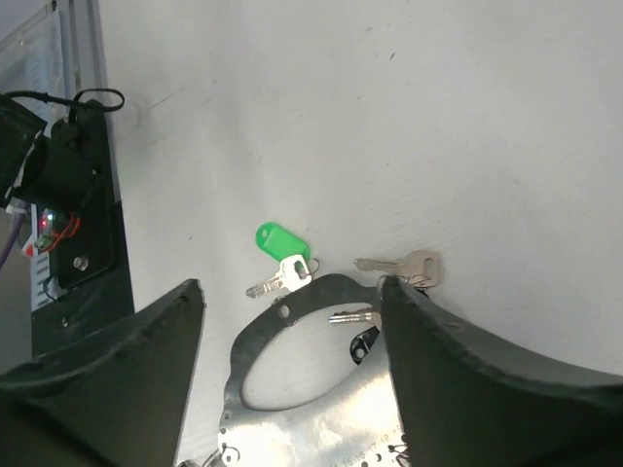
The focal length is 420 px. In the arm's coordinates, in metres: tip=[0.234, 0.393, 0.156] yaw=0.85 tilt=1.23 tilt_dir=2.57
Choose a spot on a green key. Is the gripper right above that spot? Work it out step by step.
Green key: pixel (281, 245)
Where the gripper would land: (380, 326)
Gap right in the picture ≈ -0.068 m
Gap up in the picture ≈ 0.060 m
Picture right, in the arm's axes = (cos(yaw), sin(yaw)) = (cos(0.85), sin(0.85)) = (0.660, 0.751)
Picture up, in the arm's axes = (-sin(yaw), cos(yaw)) = (-0.751, 0.660)
Move = gap right × picture right + gap up × picture up = -0.068 × (0.660, 0.751) + 0.060 × (-0.751, 0.660) = (-0.090, -0.011) m
New position = tip + move = (0.234, 0.393) + (-0.090, -0.011) = (0.144, 0.382) m
Distance to move = √((-0.090)² + (-0.011)²) = 0.091 m
Lined up (within 0.02 m)? 0.091 ≥ 0.02, so no
